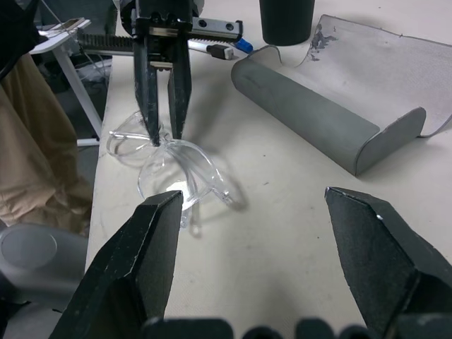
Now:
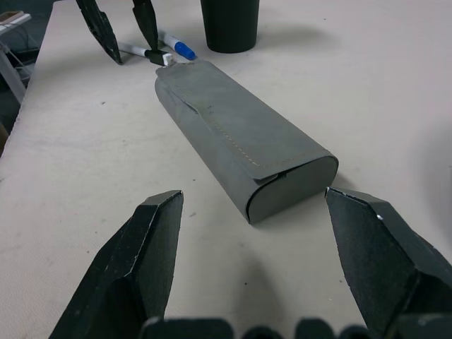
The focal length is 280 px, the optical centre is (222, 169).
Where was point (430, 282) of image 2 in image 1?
on the gripper
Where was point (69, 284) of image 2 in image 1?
hidden
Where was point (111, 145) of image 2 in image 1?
hidden
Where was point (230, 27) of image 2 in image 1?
[288, 20]
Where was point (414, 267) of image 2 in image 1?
on the gripper
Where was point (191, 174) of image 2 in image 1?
[259, 152]
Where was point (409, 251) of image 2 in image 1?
on the gripper
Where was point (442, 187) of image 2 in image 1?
out of view
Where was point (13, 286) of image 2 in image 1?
hidden
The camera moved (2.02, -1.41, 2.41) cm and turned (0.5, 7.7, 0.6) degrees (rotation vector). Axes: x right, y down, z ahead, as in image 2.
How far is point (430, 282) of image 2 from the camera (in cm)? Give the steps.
In image 1: it moves with the camera, so can't triangulate
Estimated depth ≈ 5.8 cm
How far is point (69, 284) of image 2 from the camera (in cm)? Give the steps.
In image 1: hidden, so can't triangulate
Estimated depth ≈ 13.5 cm
